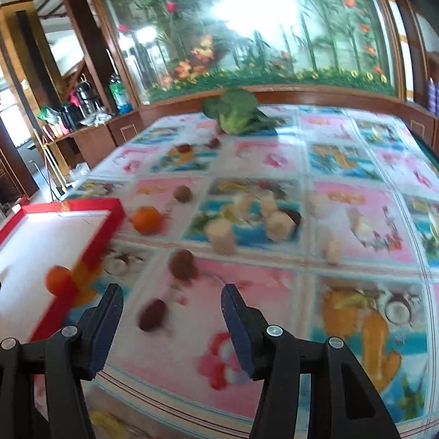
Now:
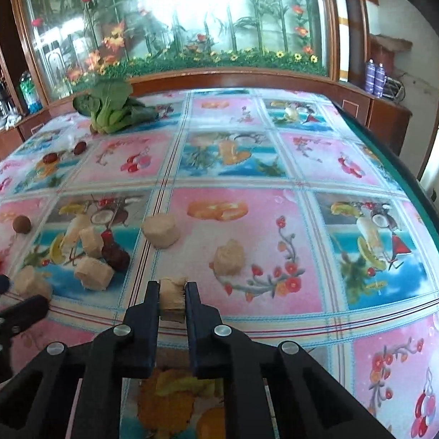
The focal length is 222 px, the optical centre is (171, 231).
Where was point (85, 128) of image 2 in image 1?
[205, 129]
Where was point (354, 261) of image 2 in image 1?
[429, 238]
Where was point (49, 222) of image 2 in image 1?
[211, 195]
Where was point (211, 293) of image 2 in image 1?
[355, 245]
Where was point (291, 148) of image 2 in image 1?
[382, 162]
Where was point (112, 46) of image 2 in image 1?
[202, 57]
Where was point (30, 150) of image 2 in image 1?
[150, 141]
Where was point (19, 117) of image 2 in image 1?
[108, 116]
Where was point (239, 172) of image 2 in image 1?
[353, 175]
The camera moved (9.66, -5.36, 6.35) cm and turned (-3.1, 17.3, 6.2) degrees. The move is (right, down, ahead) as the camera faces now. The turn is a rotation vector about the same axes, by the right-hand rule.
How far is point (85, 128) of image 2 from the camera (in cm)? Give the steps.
Match in image 1: (205, 129)
Lens distortion: too large to triangulate
Depth ≈ 42.6 cm
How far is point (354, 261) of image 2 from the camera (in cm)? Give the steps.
Match in image 1: (429, 238)
Lens distortion: too large to triangulate
Depth ≈ 13.2 cm
